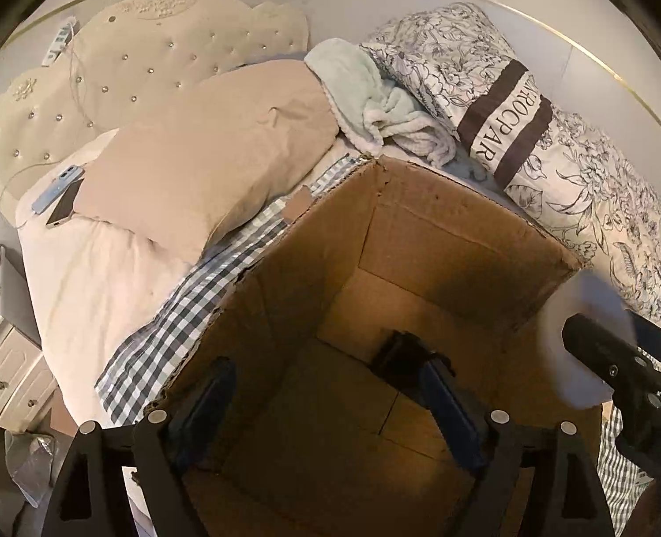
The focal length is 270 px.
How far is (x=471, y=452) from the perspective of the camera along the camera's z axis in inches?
2.21

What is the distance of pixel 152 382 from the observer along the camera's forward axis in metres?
0.185

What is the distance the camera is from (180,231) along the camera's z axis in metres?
0.226

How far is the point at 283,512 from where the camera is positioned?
15.2cm

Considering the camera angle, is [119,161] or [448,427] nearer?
[448,427]

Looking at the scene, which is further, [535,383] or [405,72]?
[405,72]

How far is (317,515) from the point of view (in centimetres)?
15.3

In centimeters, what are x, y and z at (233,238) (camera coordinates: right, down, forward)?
(-11.6, -3.7, 31.0)

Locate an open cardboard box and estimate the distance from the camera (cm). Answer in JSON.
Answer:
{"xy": [471, 203], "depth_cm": 19.9}

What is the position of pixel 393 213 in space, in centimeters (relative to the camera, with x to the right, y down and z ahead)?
(5.9, -5.1, 24.5)

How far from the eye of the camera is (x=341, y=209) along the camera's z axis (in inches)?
7.58

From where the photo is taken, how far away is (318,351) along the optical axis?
0.249 metres

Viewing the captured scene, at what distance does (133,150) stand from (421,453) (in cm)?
49.2

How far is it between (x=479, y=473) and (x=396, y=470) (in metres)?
0.184

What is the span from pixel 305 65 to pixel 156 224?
49.9cm

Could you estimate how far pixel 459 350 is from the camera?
0.261m

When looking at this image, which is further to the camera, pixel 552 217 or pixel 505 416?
pixel 552 217

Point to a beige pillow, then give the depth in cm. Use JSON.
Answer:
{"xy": [206, 172], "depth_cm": 25.8}

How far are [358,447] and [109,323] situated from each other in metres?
0.293

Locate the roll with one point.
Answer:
(590,304)
